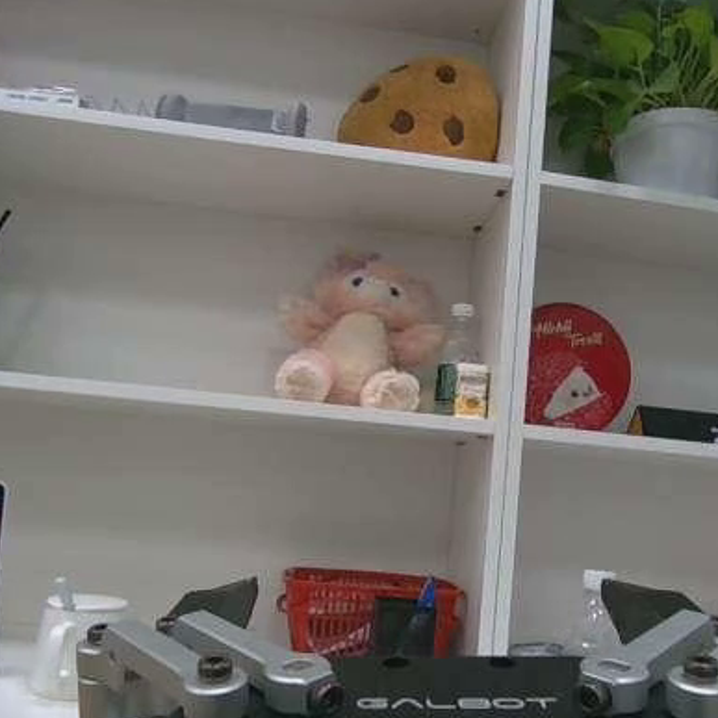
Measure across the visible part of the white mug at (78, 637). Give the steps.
Actual size ≈ 10.4 cm
Endpoints: (64, 697), (89, 595)
Size in the image = √((89 - 64)² + (697 - 595)²) = 105 px
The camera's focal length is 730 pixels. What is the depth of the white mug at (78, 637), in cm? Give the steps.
Depth = focal length × actual size / size in the image = 730 × 10.4 / 105 = 72.3 cm
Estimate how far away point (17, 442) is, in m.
1.095
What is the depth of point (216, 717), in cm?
11.9
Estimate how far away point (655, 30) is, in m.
1.011
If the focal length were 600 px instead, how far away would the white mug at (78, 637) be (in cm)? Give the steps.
Depth = focal length × actual size / size in the image = 600 × 10.4 / 105 = 59.4 cm
